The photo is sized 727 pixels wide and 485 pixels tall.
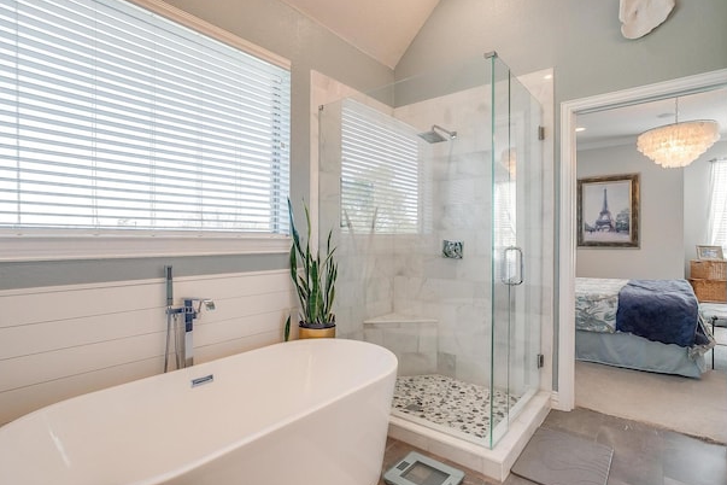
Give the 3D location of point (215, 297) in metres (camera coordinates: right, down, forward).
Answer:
(-0.82, 0.30, 2.06)

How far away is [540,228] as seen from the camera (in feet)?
8.85

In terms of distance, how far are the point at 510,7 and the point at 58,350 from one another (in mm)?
3441

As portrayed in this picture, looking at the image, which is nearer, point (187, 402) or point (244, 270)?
point (187, 402)

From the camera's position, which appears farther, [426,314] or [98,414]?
[426,314]

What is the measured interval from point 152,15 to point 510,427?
2.89m

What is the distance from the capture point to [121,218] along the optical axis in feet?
5.67

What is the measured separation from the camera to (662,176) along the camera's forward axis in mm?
5530

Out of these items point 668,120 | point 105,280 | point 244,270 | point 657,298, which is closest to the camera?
point 105,280

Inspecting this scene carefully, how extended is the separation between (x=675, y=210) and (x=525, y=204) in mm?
4489

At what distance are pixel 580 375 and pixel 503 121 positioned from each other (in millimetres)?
2340

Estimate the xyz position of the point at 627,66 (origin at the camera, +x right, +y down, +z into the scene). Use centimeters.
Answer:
(166, -111, 240)

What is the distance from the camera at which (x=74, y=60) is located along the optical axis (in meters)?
1.58

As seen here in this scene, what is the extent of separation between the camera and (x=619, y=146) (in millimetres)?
5784

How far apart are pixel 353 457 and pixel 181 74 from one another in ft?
6.71

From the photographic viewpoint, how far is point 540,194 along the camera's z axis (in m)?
2.70

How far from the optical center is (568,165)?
103 inches

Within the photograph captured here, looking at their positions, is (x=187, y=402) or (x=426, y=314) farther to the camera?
(x=426, y=314)

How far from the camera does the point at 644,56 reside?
235cm

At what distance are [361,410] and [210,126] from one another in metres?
1.68

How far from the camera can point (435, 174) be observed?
2.99 meters

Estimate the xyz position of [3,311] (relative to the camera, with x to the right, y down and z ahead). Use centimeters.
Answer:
(-136, 26, 139)

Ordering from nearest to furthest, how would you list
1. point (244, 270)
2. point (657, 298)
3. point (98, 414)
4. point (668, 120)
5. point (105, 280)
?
point (98, 414) < point (105, 280) < point (244, 270) < point (657, 298) < point (668, 120)
